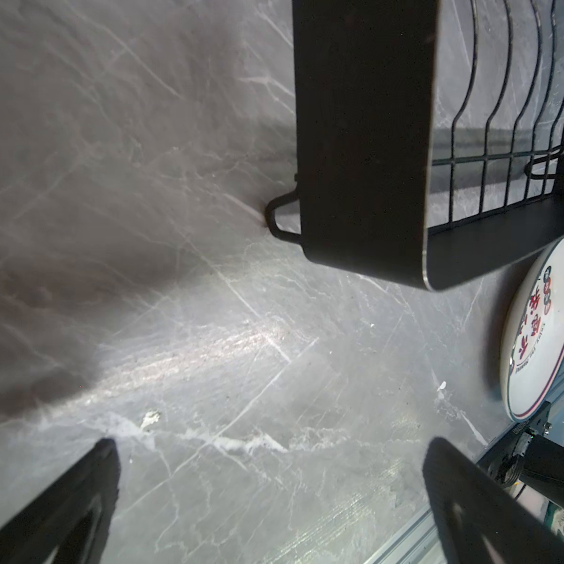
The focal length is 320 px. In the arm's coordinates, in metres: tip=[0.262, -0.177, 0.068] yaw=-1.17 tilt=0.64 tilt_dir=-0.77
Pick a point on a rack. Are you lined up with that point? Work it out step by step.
Rack: at (362, 146)
Spot straight below the gripper: (205, 374)
Gap right in the image ≈ 0.026 m
Gap up in the image ≈ 0.084 m
Image right, in the arm's axes = (cos(yaw), sin(yaw)) = (cos(-1.17), sin(-1.17)) = (0.390, -0.921)
Image up, in the arm's axes = (-sin(yaw), cos(yaw)) = (0.921, 0.390)
Move = gap right * image right + gap up * image up = 0.026 * (0.390, -0.921) + 0.084 * (0.921, 0.390) = (0.088, 0.009) m
Goal = tip + move = (0.262, -0.177) + (0.088, 0.009) = (0.350, -0.168) m
Length of the move = sqrt(0.088^2 + 0.009^2) = 0.088 m
Lined up (within 0.02 m)? 0.088 >= 0.02, so no
